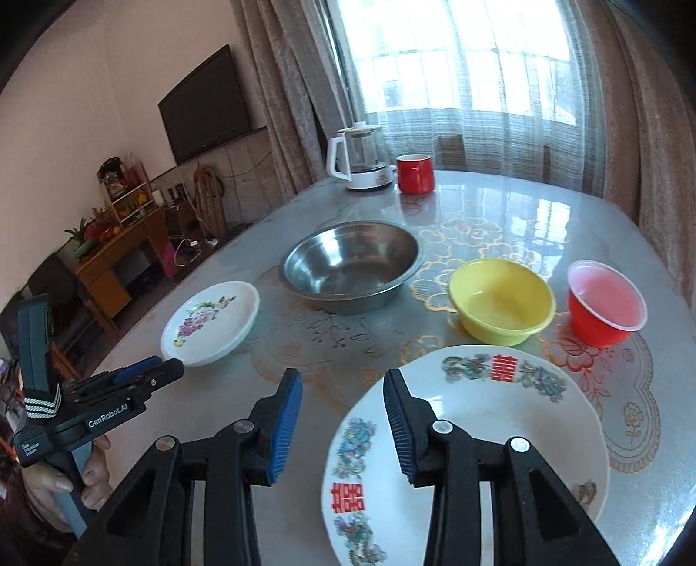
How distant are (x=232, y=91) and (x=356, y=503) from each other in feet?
5.594

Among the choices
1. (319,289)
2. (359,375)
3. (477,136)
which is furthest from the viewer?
(477,136)

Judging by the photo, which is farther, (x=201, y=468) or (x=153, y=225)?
(x=153, y=225)

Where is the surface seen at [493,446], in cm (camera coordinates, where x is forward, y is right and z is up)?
(6.6, 4.8, -4.5)

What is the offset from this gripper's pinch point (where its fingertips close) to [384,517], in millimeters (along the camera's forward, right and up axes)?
(6, 27, -107)

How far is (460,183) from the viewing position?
0.615 meters

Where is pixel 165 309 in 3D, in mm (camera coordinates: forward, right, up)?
(443, -347, -12)

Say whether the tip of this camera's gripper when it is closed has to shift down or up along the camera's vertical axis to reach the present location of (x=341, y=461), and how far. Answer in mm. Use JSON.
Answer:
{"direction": "down", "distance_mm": 69}

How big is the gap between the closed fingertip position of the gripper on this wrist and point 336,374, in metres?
0.144

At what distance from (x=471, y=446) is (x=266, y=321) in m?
0.323

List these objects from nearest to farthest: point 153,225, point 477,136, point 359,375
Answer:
point 359,375 → point 477,136 → point 153,225

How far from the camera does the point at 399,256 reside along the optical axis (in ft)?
1.140

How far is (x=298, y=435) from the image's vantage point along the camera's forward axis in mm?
223

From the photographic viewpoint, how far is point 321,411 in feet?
0.783

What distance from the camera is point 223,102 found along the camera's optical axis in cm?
110.6

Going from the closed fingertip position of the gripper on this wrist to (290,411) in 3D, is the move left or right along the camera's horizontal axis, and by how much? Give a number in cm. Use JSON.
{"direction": "left", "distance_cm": 2.0}

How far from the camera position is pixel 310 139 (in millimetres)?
933

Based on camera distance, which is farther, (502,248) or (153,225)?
(153,225)

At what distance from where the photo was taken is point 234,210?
168.4cm

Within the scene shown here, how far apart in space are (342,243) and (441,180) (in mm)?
458

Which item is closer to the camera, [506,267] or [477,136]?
[506,267]

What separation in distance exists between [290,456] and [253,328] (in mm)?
187

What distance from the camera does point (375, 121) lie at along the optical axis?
2.971ft

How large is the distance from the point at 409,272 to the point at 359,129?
18.38 inches

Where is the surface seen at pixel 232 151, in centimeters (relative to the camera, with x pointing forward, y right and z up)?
(138.2, -69.2, 95.2)

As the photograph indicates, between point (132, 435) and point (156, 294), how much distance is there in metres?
2.421

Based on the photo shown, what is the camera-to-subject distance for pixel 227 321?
13.97 inches
